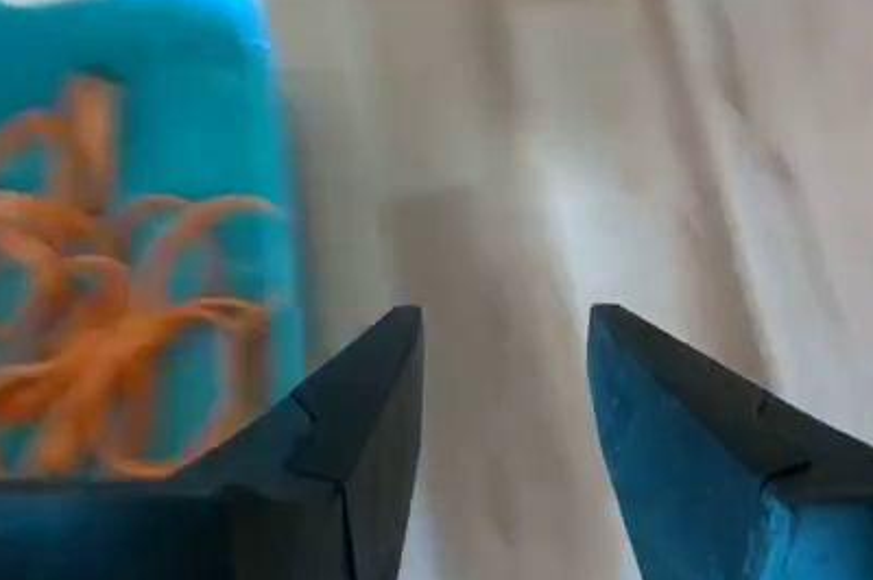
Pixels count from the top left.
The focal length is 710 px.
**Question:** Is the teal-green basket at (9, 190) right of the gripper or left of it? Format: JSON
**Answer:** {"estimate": "left"}

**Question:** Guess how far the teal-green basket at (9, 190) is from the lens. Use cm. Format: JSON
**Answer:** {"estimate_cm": 19.0}

